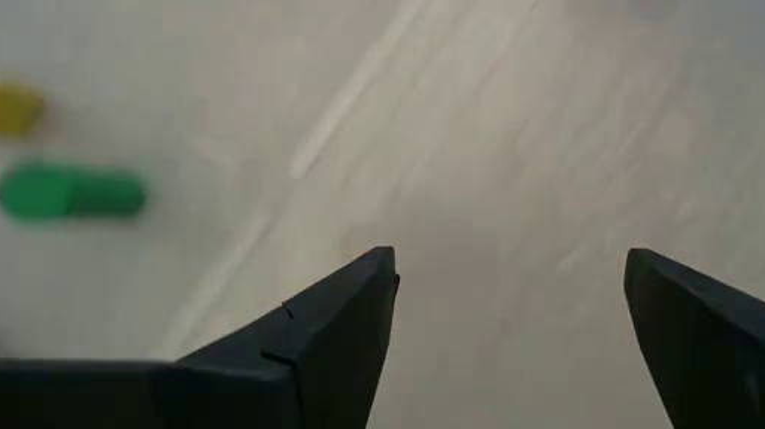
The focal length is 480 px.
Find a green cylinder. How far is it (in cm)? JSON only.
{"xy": [70, 195], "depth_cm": 22.0}
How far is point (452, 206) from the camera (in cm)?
28.3
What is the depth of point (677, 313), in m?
0.083
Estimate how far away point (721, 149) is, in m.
0.302
